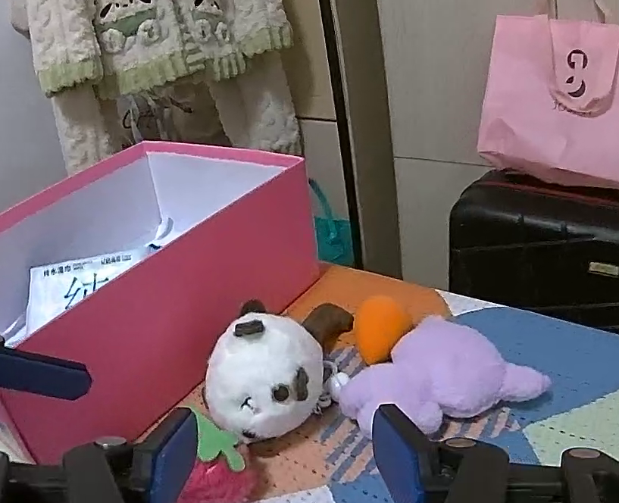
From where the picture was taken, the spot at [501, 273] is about 35.5 in away.
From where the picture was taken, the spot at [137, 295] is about 12.8 in away.
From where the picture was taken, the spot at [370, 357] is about 14.5 in away.
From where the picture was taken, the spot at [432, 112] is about 42.7 in away.
